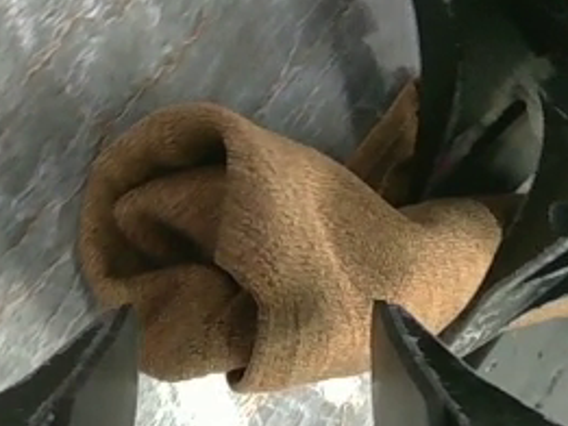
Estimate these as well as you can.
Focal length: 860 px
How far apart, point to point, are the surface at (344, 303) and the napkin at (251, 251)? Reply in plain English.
Roughly 2.4 centimetres.
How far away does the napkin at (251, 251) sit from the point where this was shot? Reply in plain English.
Around 16.0 centimetres.
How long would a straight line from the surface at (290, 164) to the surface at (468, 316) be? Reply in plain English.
Roughly 8.4 centimetres in a straight line.
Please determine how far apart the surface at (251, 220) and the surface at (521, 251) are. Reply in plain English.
8.3 centimetres or so.
